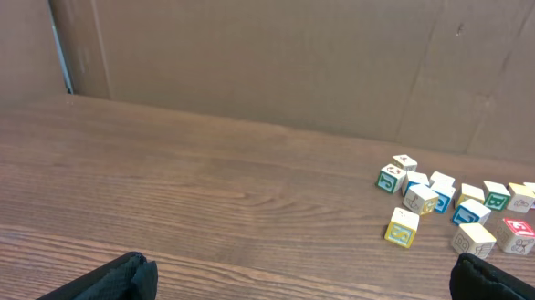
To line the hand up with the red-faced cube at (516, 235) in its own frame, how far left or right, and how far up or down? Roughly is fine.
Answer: You'd move 267 mm right and 159 mm down.
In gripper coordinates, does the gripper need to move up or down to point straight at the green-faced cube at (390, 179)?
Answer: Move down.
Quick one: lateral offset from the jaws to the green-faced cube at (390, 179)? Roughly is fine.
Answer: For the green-faced cube at (390, 179): 143 mm right.
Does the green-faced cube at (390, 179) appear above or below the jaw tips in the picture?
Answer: In the picture, the green-faced cube at (390, 179) is above the jaw tips.
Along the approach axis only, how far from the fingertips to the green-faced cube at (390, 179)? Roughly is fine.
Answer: Around 313 mm forward.
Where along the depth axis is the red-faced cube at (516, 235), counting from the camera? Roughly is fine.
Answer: Approximately 351 mm.
